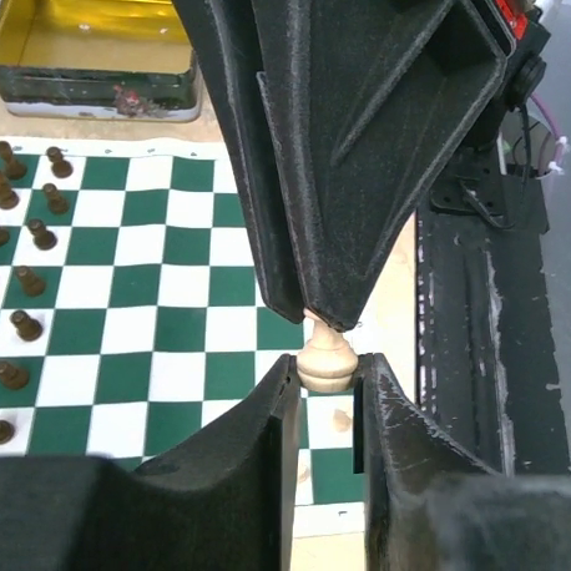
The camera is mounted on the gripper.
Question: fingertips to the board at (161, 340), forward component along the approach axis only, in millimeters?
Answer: 150

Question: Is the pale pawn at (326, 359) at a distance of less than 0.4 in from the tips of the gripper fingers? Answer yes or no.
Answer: No

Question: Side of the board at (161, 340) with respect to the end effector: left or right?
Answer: left

